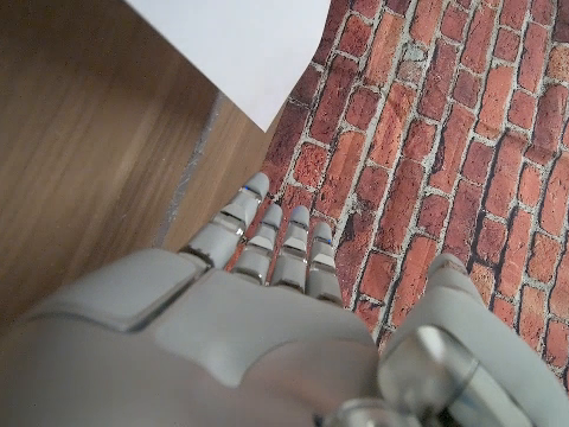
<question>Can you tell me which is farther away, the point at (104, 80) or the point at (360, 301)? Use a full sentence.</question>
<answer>From the camera's viewpoint, the farther of the point at (104, 80) and the point at (360, 301) is the point at (360, 301).</answer>
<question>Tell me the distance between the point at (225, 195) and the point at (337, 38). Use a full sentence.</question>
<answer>Measured in 3D, the distance from the point at (225, 195) to the point at (337, 38) is 16.5 inches.</answer>
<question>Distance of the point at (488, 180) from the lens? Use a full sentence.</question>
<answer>The point at (488, 180) is at a depth of 20.2 inches.</answer>
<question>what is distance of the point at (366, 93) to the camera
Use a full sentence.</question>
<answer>Measured from the camera, the point at (366, 93) is 21.9 inches away.</answer>
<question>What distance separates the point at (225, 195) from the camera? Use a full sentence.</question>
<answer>By my estimate, the point at (225, 195) is 15.9 inches from the camera.</answer>
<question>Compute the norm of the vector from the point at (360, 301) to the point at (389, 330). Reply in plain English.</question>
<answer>Straight-line distance, the point at (360, 301) to the point at (389, 330): 3.1 inches.</answer>
